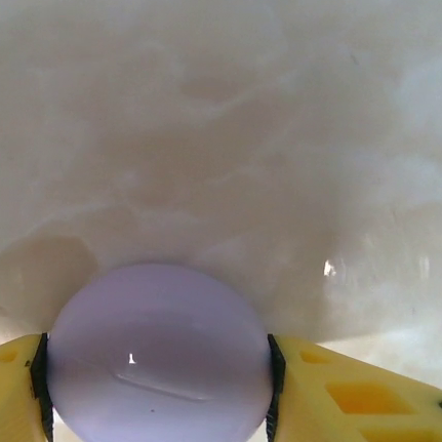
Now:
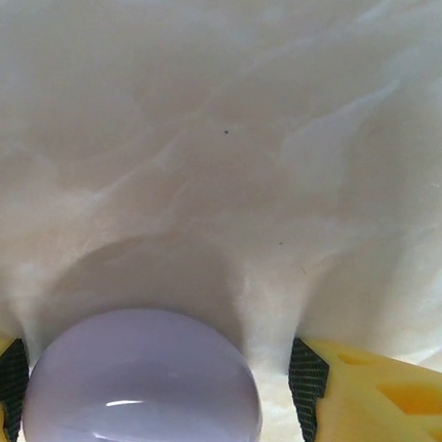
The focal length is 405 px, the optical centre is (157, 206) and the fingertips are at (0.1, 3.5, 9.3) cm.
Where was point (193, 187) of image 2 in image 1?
[309, 113]
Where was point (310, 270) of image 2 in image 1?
[401, 215]
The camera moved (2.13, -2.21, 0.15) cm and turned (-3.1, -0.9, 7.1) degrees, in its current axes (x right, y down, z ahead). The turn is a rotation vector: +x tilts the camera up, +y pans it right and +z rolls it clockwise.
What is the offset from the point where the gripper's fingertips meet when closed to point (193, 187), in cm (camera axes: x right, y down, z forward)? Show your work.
Same point in image 1: (309, 113)
Lens distortion: small
Corrected for the turn = (309, 113) rotated by (3.1, 0.9, -7.1) degrees = (304, 70)
Shift in y = 70 - 187 = -117 px
Pixels from centre = 70 - 206 = -136 px
Depth = (focal length × move down - pixels from centre × move ahead) / shift = (405 × (-2.21) - (-136) × 0.15) / (-117) = (-895.05 - (-20.4)) / (-117) = -874.65 / (-117) = 7.5 cm
Right of the camera = (x - centre x) × depth / focal length = (193 - 157) × 7.5 / 405 = 0.7 cm
Down from the camera = (y - centre y) × depth / focal length = (187 - 206) × 7.5 / 405 = -0.4 cm
From the fingertips = (right, down, depth) - fingertips = (0.7, -0.4, 7.5) - (0.1, 3.5, 9.3) = (0.6, -3.9, -1.8) cm
Between the fingers? no
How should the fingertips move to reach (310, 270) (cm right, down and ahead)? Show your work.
Same point in image 1: (401, 215)
Lens distortion: small
Corrected for the turn = (401, 215) rotated by (3.1, 0.9, -7.1) degrees = (408, 162)
Shift in y = 162 - 270 = -108 px
Pixels from centre = 162 - 206 = -44 px
Depth = (focal length × move down - pixels from centre × move ahead) / shift = (405 × (-2.21) - (-44) × 0.15) / (-108) = (-895.05 - (-6.6)) / (-108) = -888.45 / (-108) = 8.2 cm
Right of the camera = (x - centre x) × depth / focal length = (310 - 157) × 8.2 / 405 = 3.1 cm
Down from the camera = (y - centre y) × depth / focal length = (270 - 206) × 8.2 / 405 = 1.3 cm
From the fingertips = (right, down, depth) - fingertips = (3.1, 1.3, 8.2) - (0.1, 3.5, 9.3) = (3.0, -2.2, -1.1) cm
Between the fingers? no
